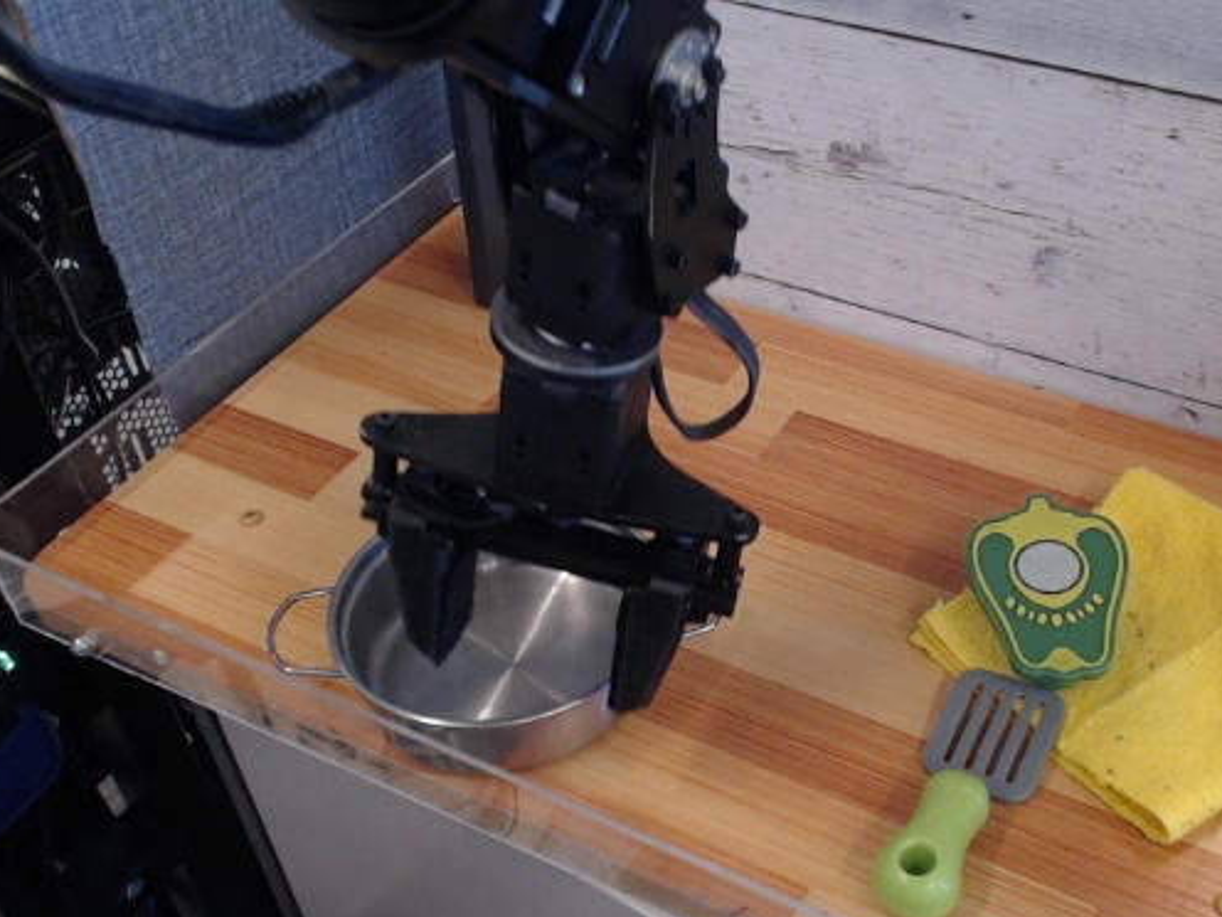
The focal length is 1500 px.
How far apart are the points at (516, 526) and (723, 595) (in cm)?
5.6
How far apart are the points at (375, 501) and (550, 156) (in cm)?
10.3
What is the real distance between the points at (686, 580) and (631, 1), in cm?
14.9
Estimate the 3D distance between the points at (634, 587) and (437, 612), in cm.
5.6
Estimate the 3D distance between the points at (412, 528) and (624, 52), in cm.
14.6
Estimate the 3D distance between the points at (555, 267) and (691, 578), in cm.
8.8
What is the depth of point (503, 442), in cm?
36.0
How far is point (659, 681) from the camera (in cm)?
39.9
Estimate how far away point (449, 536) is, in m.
0.384
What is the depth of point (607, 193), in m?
0.324
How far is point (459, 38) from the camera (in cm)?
23.4
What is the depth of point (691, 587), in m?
0.376
